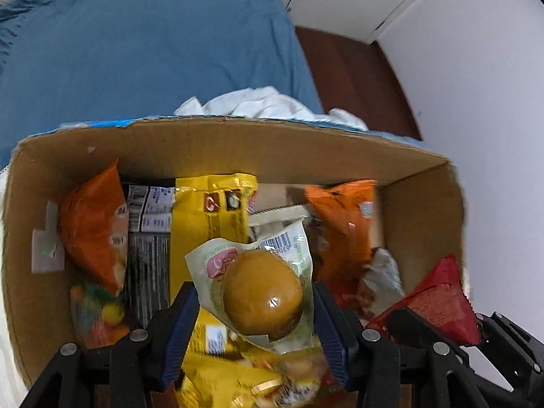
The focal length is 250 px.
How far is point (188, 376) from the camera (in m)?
0.17
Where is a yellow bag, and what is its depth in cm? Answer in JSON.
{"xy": [210, 212], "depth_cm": 18.9}
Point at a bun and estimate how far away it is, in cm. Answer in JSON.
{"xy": [263, 298], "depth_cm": 10.2}
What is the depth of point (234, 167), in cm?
18.6
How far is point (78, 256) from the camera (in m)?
0.15
